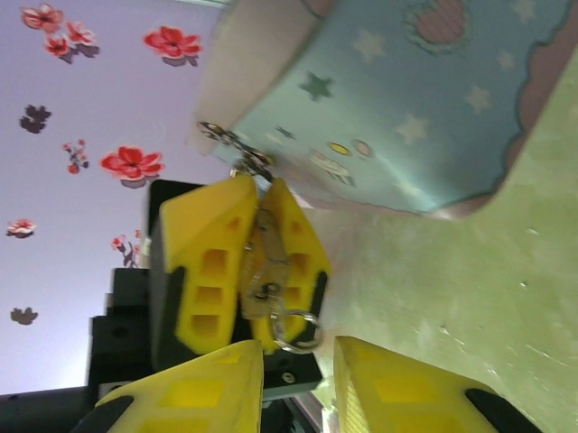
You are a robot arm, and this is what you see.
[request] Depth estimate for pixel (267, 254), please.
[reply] ~10.9 centimetres.
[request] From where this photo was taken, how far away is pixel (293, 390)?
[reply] ~15.2 centimetres.
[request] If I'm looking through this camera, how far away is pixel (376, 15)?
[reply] ~6.5 centimetres.
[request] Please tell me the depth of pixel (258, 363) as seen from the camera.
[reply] ~8.2 centimetres.
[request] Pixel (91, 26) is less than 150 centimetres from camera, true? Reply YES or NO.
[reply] YES.
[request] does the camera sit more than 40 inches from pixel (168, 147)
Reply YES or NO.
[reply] NO.
